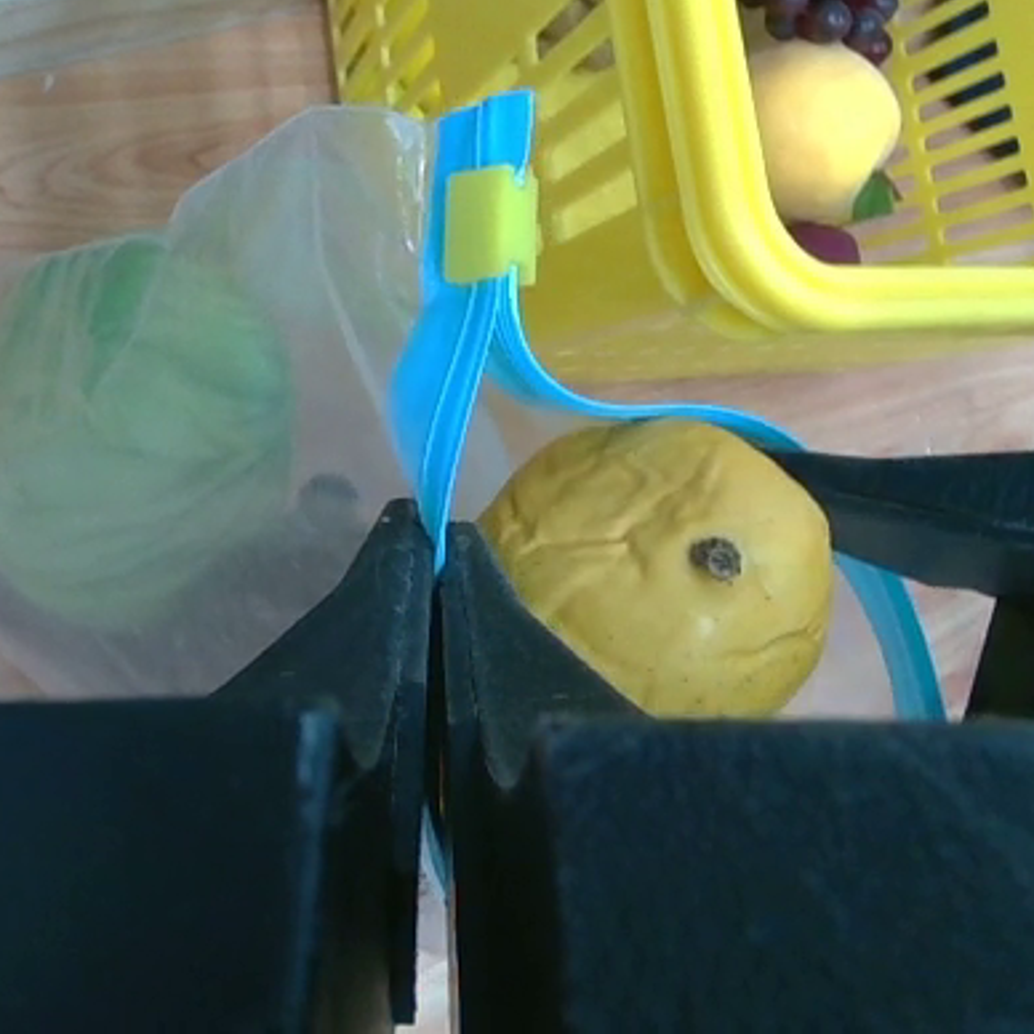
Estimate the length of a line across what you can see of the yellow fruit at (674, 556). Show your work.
Physical size ≈ 4.8 cm
Endpoints: (553, 445), (806, 677)
Size in pixels = √((806 - 553)² + (677 - 445)²) = 343 px
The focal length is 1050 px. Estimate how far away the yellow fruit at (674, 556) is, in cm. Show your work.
Distance = focal length × physical size / size in pixels = 1050 × 4.8 / 343 = 14.7 cm
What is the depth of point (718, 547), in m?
0.140
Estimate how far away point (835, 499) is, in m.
0.164
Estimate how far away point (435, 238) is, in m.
0.136
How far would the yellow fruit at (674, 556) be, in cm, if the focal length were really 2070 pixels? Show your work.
Distance = focal length × physical size / size in pixels = 2070 × 4.8 / 343 = 29.0 cm
